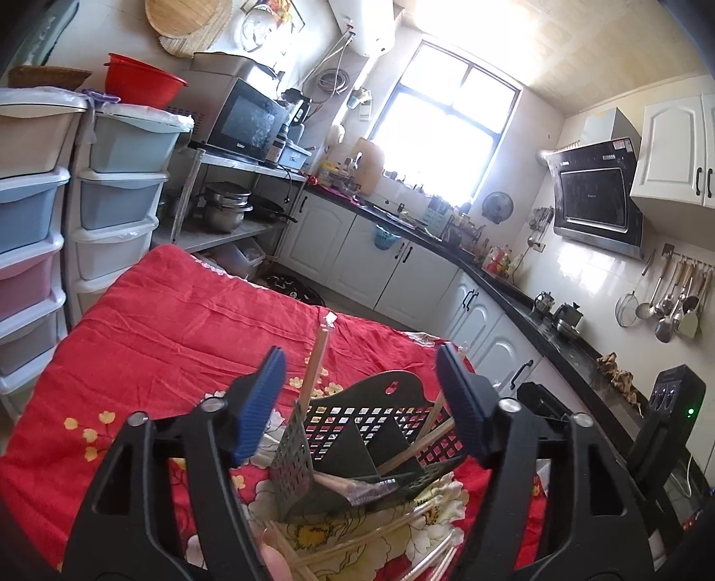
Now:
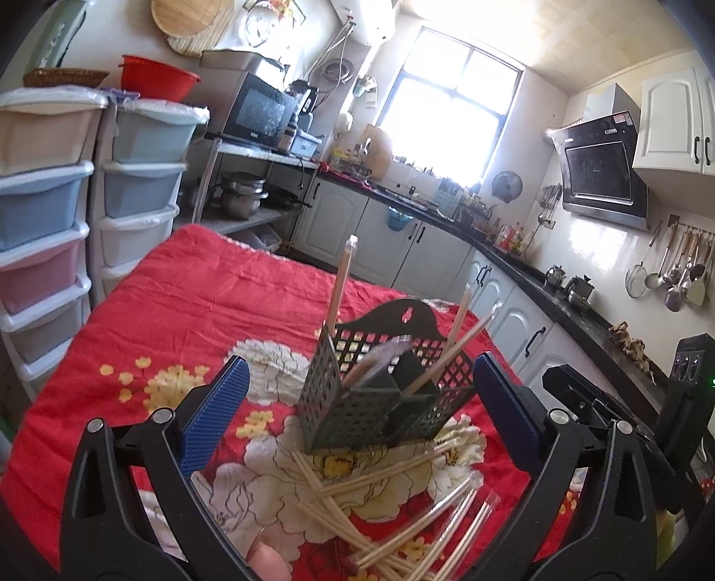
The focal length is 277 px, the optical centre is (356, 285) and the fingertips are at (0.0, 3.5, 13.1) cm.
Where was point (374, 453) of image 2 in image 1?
[351, 521]
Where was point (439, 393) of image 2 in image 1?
[424, 469]
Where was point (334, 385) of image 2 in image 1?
[310, 464]
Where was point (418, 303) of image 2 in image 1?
[404, 375]
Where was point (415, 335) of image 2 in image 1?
[399, 406]
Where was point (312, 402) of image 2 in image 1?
[288, 471]
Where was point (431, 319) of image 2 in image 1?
[417, 388]
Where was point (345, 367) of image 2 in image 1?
[320, 439]
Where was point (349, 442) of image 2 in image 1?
[325, 510]
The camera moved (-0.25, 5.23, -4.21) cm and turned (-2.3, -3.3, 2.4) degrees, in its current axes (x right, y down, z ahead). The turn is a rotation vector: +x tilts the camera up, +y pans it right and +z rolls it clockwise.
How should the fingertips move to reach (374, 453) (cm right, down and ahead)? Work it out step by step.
Match in image 1: (351, 521)
Lens distortion: too large to triangulate
Depth ~ 25.9 cm
Right of the camera ~ 1.9 cm
Down from the camera ~ 18.3 cm
Offset = (right, down, depth) - fingertips = (1.9, 18.3, 25.9) - (0.0, 3.5, 13.1) = (1.9, 14.8, 12.8) cm
Would closing now pinch that exact spot? no
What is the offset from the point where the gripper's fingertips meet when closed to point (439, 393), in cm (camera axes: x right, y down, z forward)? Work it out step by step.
Match in image 1: (424, 469)
Lens distortion: too large to triangulate
Depth ~ 25.2 cm
Right of the camera ~ 8.2 cm
Down from the camera ~ 10.8 cm
Offset = (right, down, depth) - fingertips = (8.2, 10.8, 25.2) - (0.0, 3.5, 13.1) = (8.2, 7.3, 12.1) cm
Would closing now pinch that exact spot? no
